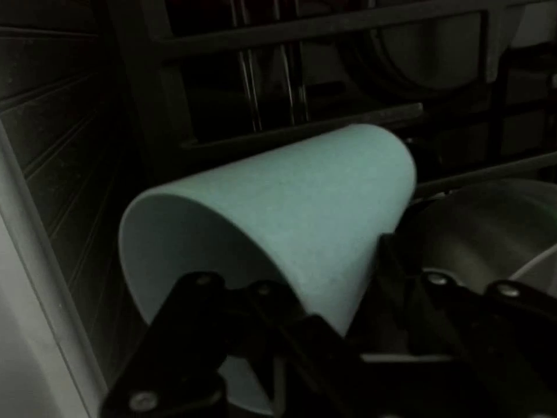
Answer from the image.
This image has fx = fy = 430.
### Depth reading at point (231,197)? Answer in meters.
around 0.132 metres

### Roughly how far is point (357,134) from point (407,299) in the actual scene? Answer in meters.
around 0.093 metres

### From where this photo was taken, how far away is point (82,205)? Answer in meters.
around 0.370 metres

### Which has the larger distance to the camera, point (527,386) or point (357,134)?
point (357,134)

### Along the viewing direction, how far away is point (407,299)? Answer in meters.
around 0.139 metres

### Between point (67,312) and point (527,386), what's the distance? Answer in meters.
around 0.262 metres

